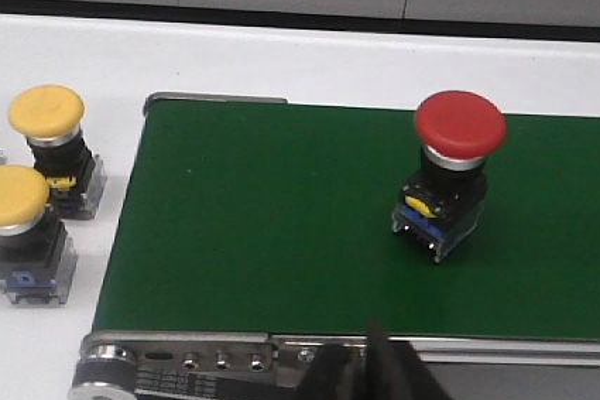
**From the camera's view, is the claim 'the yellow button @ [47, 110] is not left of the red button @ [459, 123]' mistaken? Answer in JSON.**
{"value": "yes"}

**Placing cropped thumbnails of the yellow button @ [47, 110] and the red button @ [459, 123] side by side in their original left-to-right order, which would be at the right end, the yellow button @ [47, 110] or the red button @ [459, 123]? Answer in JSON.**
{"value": "the red button"}

